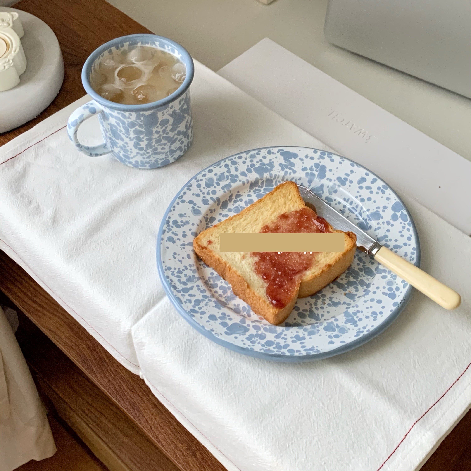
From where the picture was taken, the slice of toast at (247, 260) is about 57.7 cm away.
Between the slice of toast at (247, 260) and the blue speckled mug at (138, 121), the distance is 14.2 cm.
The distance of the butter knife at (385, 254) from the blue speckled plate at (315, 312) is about 6.9 cm.
